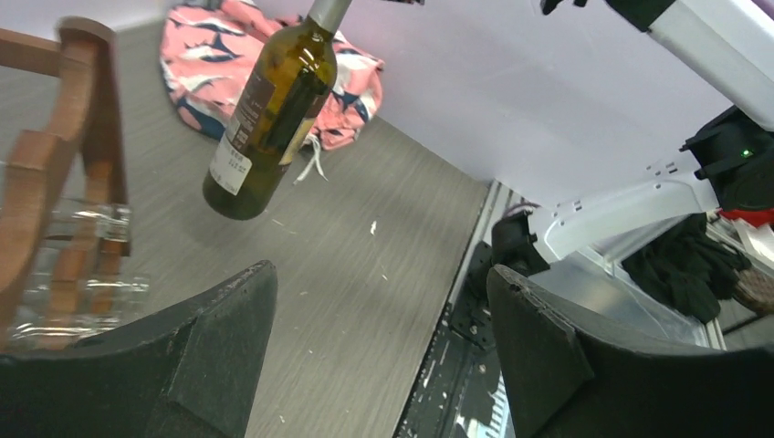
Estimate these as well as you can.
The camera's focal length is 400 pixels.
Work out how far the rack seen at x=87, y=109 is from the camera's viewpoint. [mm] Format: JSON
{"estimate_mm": 254}

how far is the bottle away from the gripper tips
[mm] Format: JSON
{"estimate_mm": 266}

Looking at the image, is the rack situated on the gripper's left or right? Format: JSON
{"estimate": "left"}

